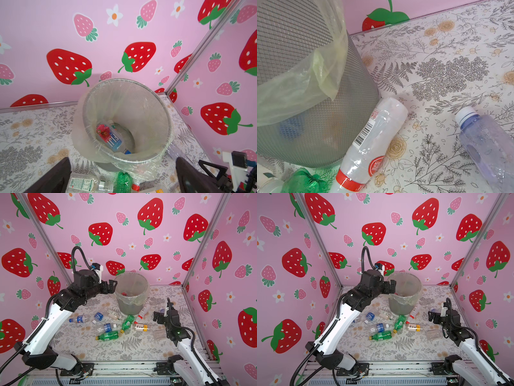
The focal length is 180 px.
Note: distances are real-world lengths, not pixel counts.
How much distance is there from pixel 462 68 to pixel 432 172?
7.97 inches

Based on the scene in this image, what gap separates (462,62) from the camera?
1.149 feet

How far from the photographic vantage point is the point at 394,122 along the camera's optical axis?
27.8 centimetres

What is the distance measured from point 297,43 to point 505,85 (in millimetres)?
313

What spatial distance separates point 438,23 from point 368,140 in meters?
0.337

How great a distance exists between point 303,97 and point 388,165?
17.1 centimetres

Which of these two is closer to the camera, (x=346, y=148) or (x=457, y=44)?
(x=346, y=148)

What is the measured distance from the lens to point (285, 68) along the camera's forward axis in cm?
17.4

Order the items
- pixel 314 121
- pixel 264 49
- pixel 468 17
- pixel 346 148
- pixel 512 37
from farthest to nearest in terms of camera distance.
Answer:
pixel 468 17 → pixel 512 37 → pixel 346 148 → pixel 314 121 → pixel 264 49

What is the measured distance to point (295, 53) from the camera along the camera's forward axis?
176mm

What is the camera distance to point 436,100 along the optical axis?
12.83 inches

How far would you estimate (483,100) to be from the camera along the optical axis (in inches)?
11.36

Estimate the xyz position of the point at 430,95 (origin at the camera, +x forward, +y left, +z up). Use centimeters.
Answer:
(33.6, -9.1, 0.0)

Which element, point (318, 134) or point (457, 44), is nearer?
point (318, 134)

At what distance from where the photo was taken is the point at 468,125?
8.93 inches

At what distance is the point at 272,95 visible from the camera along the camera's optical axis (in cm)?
17.6

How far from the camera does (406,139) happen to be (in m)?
0.306

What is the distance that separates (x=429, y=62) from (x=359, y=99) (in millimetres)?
188

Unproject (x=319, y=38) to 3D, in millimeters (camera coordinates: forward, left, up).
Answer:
(193, 63, 53)

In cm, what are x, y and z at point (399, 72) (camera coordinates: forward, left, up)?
(40.2, -3.6, 4.9)

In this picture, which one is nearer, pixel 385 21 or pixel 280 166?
pixel 280 166

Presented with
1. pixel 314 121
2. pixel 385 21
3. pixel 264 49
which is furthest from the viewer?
pixel 385 21

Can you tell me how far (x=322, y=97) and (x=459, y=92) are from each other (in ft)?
0.768
